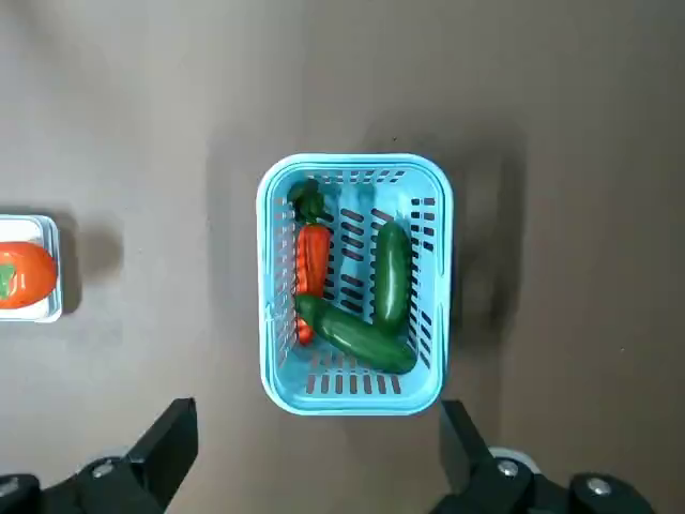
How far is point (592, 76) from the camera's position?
0.54 metres

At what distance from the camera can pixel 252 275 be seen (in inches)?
22.84

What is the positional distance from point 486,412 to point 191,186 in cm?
53.1

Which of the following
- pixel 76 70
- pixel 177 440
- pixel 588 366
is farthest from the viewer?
pixel 588 366

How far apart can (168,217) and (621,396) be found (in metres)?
0.70

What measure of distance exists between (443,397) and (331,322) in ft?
0.72

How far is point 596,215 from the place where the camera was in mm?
568

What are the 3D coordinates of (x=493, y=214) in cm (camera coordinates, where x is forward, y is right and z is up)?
(56.8, 20.6, 6.1)

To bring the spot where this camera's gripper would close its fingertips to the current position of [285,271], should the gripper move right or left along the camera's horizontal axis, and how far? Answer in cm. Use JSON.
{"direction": "left", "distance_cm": 6.1}

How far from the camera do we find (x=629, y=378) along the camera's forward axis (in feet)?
1.96

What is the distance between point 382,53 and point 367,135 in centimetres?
10.7

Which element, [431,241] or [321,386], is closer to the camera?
[431,241]

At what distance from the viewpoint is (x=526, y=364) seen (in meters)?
0.60

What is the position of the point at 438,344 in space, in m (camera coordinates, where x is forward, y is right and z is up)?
(0.440, 0.100, -0.091)

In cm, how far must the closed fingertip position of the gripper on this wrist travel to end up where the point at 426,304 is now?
34.3

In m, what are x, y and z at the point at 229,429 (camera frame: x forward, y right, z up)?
(0.610, -0.169, -0.253)

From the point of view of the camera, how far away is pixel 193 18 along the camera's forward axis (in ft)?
1.76

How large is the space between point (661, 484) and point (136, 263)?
83.8cm

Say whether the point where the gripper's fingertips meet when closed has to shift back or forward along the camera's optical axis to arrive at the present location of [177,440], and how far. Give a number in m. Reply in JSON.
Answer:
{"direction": "back", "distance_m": 0.033}

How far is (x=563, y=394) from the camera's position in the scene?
1.976ft

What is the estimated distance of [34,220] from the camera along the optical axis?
53.7cm

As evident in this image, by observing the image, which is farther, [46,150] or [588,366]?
[588,366]

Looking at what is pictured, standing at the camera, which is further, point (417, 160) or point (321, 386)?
point (321, 386)

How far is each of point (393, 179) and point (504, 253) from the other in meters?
0.20

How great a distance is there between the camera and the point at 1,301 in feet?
1.57

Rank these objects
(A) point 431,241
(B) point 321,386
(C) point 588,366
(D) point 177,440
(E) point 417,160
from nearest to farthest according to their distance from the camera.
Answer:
(D) point 177,440 < (E) point 417,160 < (A) point 431,241 < (B) point 321,386 < (C) point 588,366

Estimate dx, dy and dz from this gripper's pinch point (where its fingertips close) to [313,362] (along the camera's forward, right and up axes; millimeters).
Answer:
(386, -32, -81)
